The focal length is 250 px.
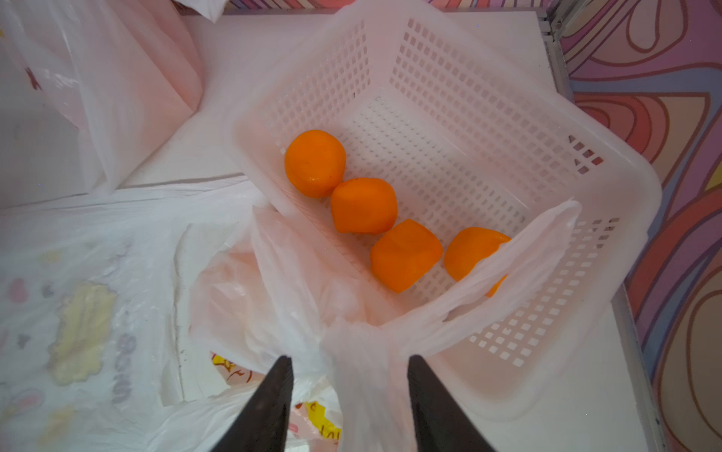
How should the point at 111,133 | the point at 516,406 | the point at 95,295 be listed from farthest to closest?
the point at 95,295 > the point at 111,133 > the point at 516,406

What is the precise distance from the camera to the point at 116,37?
243 millimetres

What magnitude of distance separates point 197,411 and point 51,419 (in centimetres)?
16.2

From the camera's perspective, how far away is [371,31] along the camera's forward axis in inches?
12.14

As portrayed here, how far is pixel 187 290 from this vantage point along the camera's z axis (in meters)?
0.311

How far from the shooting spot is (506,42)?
1.328ft

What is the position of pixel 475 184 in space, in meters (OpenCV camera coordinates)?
(0.170, -0.052, 0.340)

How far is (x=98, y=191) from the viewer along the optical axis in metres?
0.346

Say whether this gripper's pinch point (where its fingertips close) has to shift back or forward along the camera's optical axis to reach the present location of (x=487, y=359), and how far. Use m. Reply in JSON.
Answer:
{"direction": "forward", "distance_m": 0.132}

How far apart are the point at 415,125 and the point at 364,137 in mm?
76

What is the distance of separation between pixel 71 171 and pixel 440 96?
20.39 inches

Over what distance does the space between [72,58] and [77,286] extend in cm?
24.3

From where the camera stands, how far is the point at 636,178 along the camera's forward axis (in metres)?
0.228

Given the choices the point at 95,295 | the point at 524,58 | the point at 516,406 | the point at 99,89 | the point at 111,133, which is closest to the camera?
the point at 516,406

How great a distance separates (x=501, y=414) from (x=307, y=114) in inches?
13.05

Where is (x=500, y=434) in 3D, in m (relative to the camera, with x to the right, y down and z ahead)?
(0.162, 0.207, 0.268)

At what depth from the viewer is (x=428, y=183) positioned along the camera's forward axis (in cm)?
34.0

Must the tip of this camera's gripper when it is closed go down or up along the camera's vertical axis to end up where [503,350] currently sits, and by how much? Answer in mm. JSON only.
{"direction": "down", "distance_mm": 52}

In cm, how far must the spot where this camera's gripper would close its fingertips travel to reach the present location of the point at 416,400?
2.5

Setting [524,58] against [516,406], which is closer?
[516,406]

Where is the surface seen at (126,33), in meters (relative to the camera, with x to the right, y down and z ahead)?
(-0.222, -0.179, 0.252)

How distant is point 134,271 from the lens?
317 mm

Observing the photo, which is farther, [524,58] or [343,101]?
[524,58]

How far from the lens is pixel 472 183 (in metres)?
0.340

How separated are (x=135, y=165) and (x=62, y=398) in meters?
0.263

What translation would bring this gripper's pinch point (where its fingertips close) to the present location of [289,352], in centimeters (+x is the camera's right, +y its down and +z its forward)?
(-3.9, 2.6, 6.8)

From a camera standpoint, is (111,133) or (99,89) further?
(111,133)
